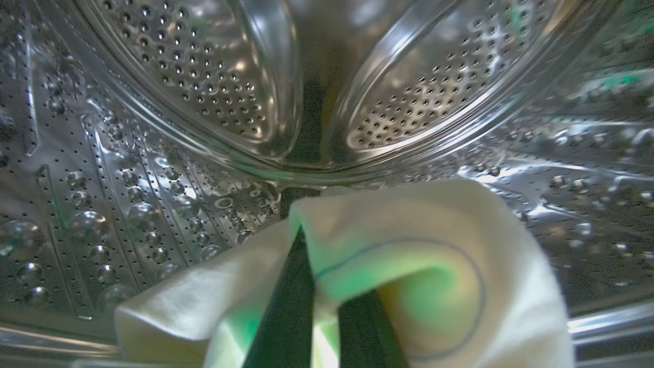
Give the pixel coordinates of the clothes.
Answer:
(419,240)

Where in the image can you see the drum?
(204, 77)

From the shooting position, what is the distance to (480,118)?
26.9cm
